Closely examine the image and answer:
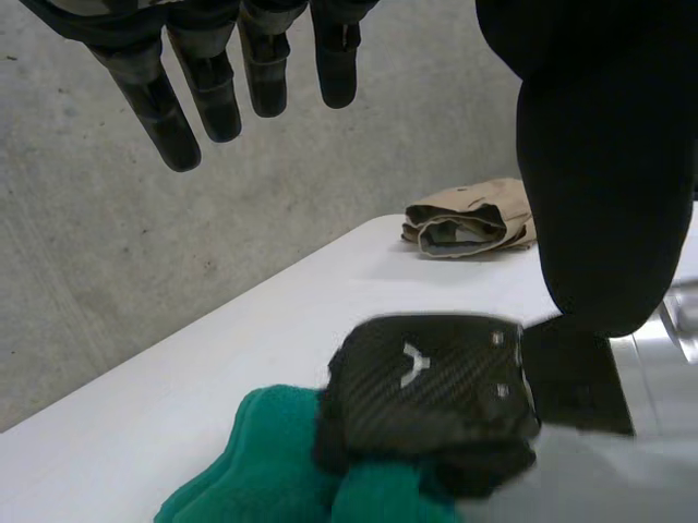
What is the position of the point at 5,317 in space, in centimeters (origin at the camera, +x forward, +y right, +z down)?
(53.9, -43.7, 6.7)

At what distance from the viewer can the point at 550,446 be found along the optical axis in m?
0.28

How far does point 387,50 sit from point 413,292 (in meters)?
0.71

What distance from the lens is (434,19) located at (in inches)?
44.77

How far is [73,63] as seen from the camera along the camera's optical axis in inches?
22.64

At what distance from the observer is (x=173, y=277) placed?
2.263ft

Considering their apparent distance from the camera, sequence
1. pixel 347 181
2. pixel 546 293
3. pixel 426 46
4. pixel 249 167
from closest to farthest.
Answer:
pixel 546 293, pixel 249 167, pixel 347 181, pixel 426 46

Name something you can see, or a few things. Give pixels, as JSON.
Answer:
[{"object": "green towel", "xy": [256, 463]}]

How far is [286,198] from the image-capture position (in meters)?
0.84

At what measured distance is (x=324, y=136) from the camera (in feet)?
2.95

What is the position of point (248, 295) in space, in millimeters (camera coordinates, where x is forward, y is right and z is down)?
(759, -180, 54)

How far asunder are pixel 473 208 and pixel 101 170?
0.53 metres

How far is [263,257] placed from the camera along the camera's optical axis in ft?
2.66

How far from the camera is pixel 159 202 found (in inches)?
26.28

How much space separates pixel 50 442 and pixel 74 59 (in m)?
0.49

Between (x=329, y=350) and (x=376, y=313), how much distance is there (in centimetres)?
8.7

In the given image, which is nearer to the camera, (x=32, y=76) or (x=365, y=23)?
(x=32, y=76)

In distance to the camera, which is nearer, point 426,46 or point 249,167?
point 249,167
